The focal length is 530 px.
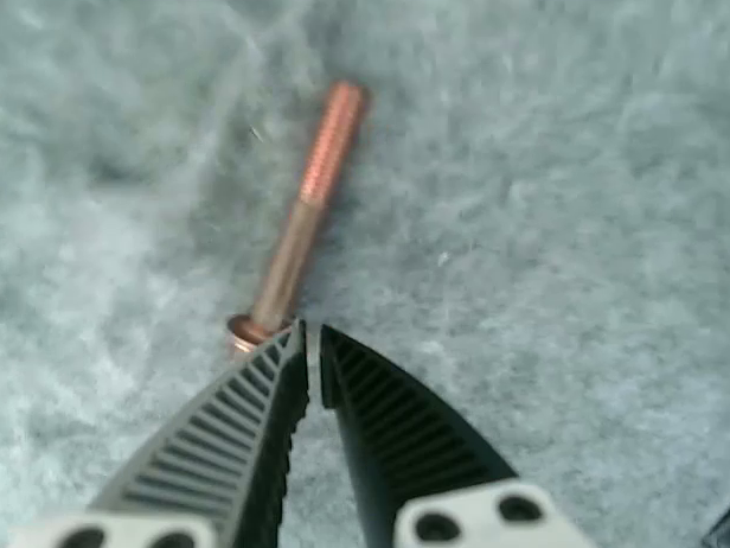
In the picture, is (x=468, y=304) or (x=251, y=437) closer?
(x=251, y=437)

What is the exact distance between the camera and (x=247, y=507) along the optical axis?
0.08m

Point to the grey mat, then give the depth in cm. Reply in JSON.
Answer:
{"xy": [557, 171], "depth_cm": 12.7}

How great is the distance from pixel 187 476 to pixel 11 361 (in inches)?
3.82

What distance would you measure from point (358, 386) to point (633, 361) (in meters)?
0.08

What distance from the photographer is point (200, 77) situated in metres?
0.12

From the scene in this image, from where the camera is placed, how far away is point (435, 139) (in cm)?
12.6

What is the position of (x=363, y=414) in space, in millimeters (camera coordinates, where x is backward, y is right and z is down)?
(-98, 0, 26)

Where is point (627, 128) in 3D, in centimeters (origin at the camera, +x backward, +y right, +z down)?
(-12.3, 6.0, -3.3)

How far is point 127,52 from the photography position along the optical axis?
123 millimetres

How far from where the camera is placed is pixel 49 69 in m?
0.12

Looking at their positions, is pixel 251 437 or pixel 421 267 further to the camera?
pixel 421 267

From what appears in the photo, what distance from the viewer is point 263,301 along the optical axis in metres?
0.14

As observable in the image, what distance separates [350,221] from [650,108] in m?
0.07

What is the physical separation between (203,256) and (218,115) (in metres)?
0.04

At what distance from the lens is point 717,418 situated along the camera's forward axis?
14.5cm

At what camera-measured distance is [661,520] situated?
15.7 centimetres

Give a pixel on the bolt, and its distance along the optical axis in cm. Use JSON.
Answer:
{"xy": [298, 223], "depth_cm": 13.1}
